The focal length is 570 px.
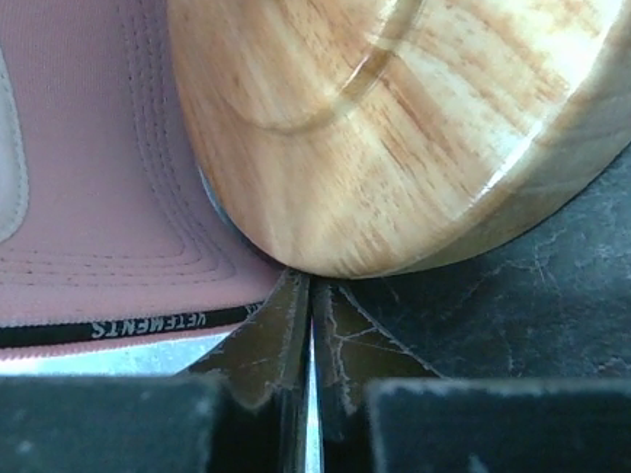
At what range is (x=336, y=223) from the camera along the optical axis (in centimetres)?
11.2

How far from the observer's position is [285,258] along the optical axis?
131mm

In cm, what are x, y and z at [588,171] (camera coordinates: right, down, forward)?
(4.2, -1.0, 8.6)

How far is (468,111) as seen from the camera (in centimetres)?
8.0

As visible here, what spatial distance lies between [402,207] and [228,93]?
0.185 feet

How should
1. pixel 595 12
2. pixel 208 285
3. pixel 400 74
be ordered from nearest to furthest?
pixel 595 12 → pixel 400 74 → pixel 208 285

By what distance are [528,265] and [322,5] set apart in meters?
0.059

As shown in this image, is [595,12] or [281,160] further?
[281,160]

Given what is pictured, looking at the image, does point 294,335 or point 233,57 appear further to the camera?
point 233,57

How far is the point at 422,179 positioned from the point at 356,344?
0.028m

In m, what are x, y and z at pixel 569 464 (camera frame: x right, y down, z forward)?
(0.014, 0.013, 0.032)

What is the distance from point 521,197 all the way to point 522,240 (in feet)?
0.070

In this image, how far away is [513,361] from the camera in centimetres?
10.7

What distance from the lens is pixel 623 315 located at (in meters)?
0.089

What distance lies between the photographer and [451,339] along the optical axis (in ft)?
0.392

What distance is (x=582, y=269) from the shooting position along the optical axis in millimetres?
94

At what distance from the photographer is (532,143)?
0.075m

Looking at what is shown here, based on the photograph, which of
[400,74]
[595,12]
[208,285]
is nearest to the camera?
[595,12]

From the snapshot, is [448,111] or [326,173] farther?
[326,173]

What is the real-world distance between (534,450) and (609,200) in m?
0.068

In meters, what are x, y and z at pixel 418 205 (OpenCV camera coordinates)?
(0.017, -0.005, 0.093)

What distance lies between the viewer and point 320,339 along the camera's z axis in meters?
0.094
